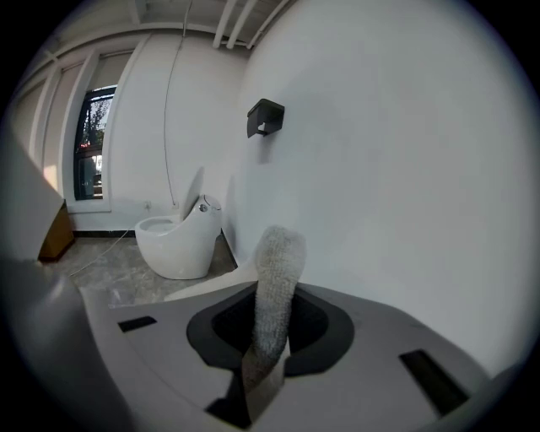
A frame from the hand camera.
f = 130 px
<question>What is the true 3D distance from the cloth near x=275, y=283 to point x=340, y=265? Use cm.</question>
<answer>32.0</answer>
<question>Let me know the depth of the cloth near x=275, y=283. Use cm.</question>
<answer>7.7</answer>
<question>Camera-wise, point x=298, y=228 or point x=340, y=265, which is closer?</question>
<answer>point x=340, y=265</answer>
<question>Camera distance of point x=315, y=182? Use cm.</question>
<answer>39.3</answer>
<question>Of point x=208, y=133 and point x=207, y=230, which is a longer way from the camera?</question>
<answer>point x=208, y=133</answer>
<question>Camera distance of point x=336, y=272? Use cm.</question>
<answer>32.6</answer>
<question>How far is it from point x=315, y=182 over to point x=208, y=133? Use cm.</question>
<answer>176.6</answer>
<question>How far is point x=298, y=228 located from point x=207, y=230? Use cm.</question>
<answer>69.7</answer>
